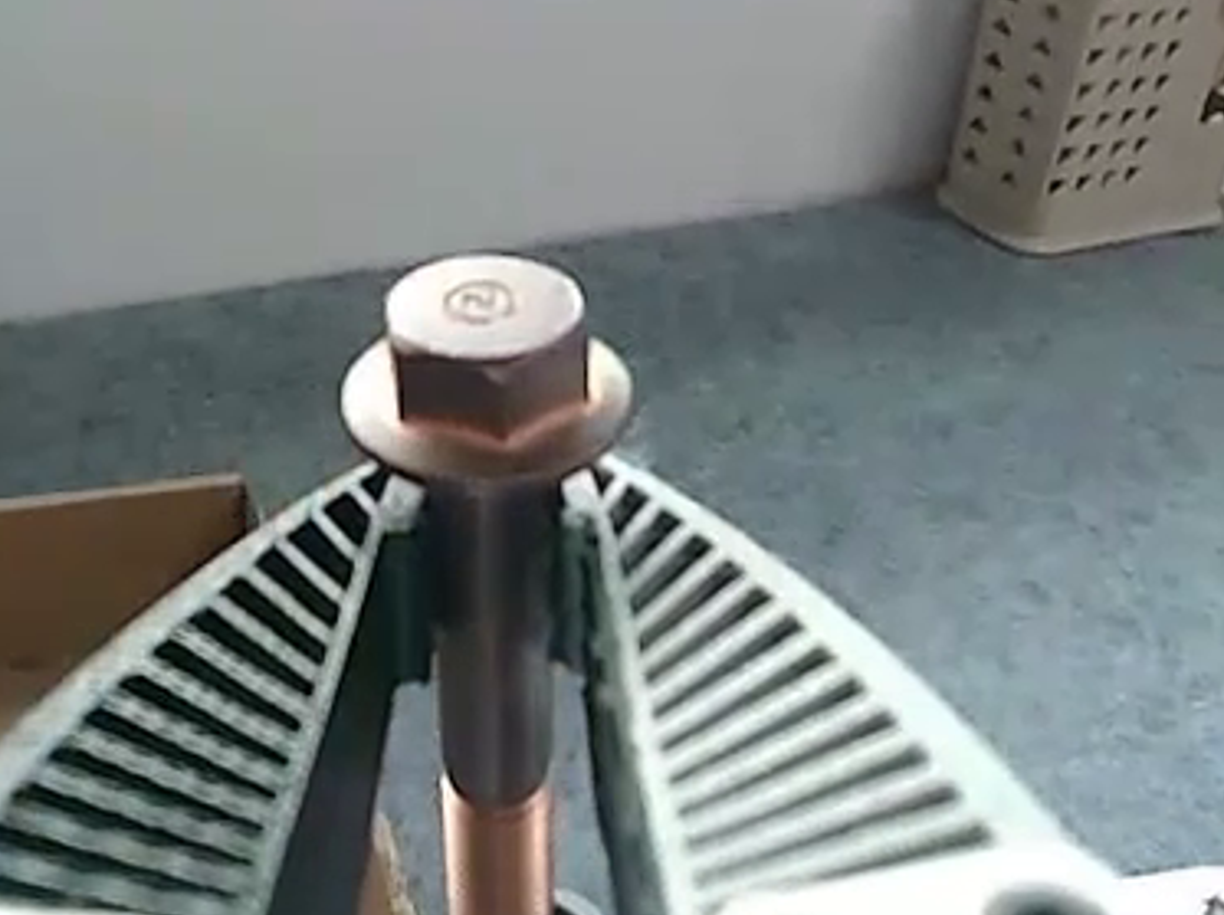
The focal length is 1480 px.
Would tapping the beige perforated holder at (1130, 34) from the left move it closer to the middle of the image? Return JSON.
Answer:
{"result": "no"}
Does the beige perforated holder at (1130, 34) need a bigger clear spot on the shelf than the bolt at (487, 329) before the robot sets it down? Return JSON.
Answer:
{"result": "yes"}
